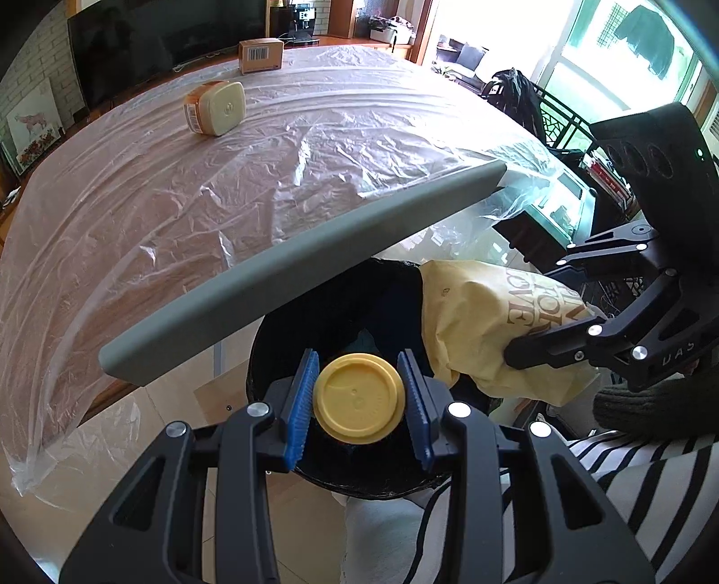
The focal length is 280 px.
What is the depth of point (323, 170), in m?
0.172
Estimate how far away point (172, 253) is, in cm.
12.8
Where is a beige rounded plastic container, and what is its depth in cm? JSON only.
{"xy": [216, 108], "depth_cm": 16.5}
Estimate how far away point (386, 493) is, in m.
0.182
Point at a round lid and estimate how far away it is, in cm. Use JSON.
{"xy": [358, 398], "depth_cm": 9.2}
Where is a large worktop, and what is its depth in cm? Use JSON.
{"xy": [189, 216], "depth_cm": 14.1}
